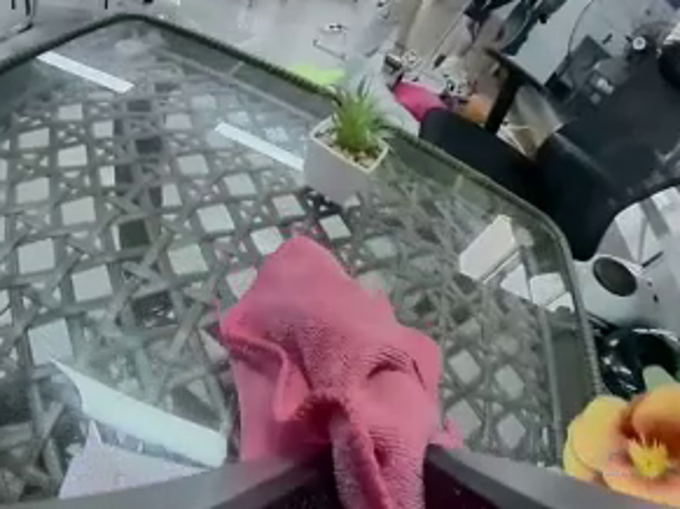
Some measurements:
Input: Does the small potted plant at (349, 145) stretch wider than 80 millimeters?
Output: no
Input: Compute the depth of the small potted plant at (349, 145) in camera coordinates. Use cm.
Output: 25.2 centimeters
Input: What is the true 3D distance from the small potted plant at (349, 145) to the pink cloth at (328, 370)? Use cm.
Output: 19.4 centimeters
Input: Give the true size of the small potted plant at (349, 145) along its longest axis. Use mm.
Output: 79 millimeters
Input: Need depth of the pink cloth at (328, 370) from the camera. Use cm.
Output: 10.5 centimeters
